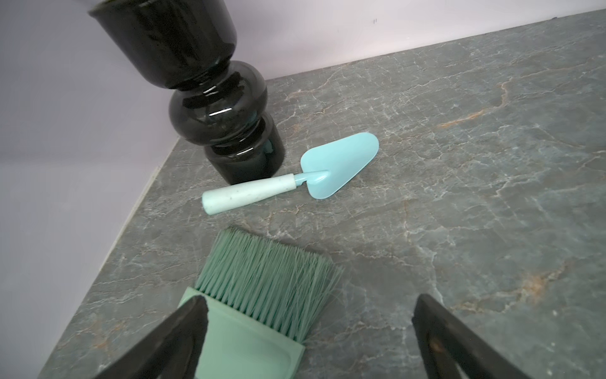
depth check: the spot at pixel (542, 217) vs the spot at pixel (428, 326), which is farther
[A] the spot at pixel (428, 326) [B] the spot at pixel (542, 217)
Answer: B
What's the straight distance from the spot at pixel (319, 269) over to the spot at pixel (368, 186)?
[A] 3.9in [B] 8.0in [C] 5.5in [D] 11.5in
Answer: A
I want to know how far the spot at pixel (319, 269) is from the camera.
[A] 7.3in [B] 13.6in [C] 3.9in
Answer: A
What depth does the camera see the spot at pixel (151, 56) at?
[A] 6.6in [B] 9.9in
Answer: A
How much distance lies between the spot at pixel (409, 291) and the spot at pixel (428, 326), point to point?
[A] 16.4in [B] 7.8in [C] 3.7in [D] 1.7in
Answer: C
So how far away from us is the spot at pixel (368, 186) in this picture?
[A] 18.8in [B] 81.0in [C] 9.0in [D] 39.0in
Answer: C
